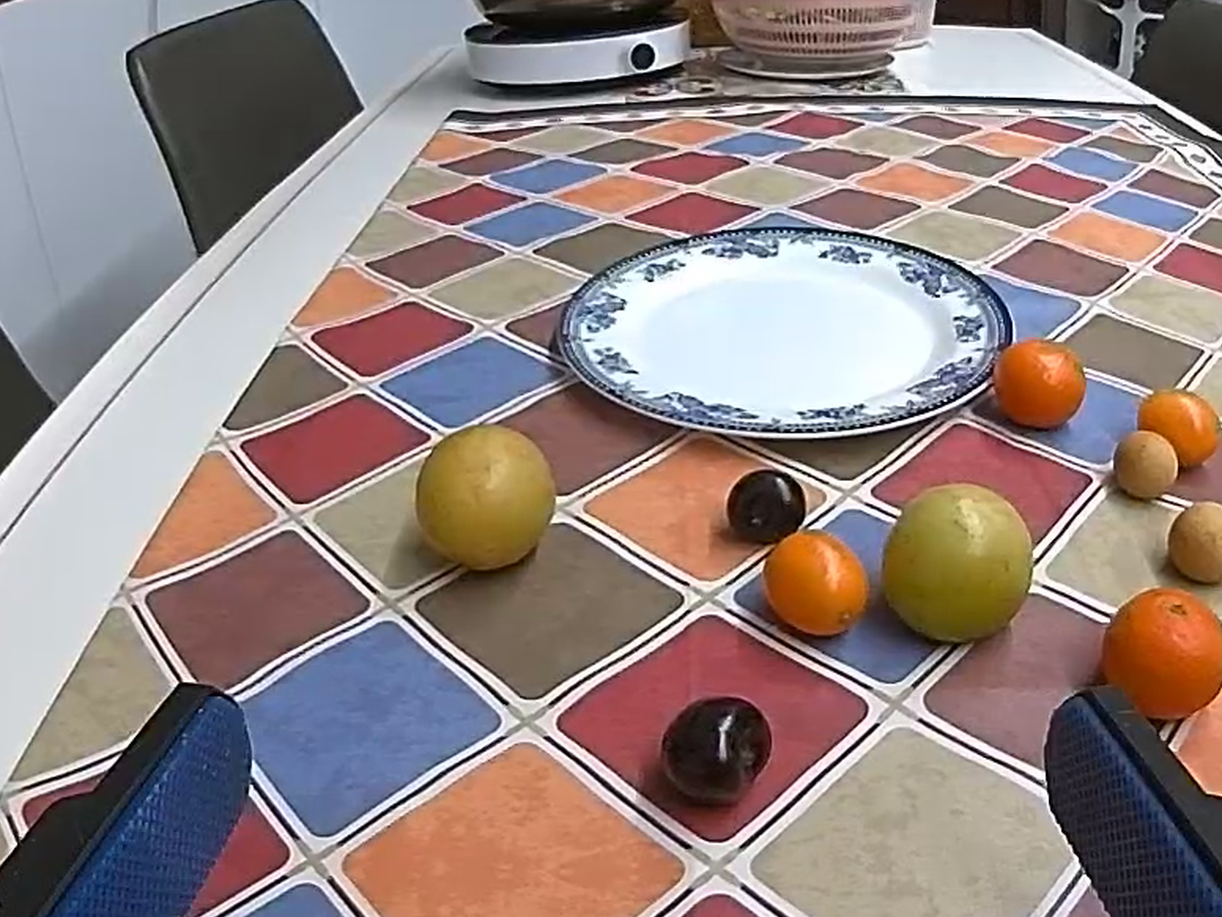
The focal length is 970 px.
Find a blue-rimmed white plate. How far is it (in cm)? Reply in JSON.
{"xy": [750, 333], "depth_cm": 46.9}
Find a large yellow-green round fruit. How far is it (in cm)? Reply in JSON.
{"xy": [959, 553], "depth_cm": 27.3}
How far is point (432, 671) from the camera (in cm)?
29.4
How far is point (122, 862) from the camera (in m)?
0.075
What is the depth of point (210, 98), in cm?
92.5
